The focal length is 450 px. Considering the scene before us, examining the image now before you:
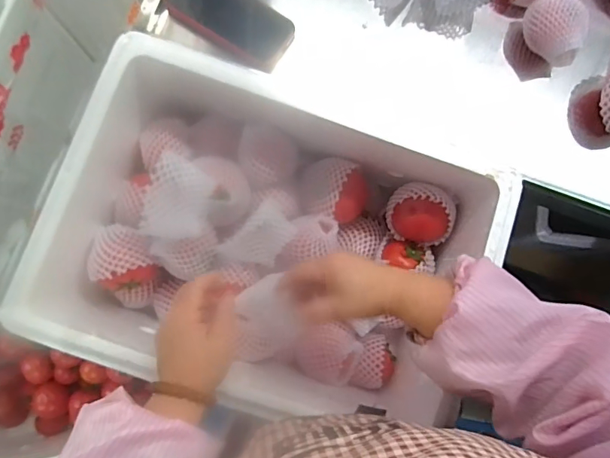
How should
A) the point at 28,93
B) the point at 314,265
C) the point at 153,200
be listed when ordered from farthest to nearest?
the point at 28,93
the point at 153,200
the point at 314,265

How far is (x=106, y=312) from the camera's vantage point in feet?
1.933

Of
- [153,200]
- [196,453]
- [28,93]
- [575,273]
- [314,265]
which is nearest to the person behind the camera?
[196,453]

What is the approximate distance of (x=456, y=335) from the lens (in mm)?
373

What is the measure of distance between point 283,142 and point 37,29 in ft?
1.442

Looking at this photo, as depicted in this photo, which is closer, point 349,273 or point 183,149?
point 349,273

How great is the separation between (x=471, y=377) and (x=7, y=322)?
0.474m

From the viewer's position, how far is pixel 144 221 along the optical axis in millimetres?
524

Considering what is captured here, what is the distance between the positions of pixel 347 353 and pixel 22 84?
644mm

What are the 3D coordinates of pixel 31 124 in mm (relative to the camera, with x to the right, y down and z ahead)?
(-464, -178, 762)

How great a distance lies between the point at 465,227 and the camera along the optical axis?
59.1 cm

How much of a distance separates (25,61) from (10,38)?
0.150ft

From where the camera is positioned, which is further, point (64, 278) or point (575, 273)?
point (575, 273)

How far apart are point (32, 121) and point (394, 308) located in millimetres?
693

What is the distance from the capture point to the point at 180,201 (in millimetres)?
534

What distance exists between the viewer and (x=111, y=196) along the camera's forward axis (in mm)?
588

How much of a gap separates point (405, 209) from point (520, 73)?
26.3 cm

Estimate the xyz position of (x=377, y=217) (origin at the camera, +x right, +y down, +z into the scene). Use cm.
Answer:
(11.4, -1.9, 69.2)

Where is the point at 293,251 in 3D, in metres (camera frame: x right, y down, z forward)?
(-0.015, 0.031, 0.607)

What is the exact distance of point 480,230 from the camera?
0.545 meters

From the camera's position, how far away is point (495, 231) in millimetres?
515

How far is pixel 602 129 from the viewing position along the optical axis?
59.1cm

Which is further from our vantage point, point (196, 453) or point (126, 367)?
point (126, 367)
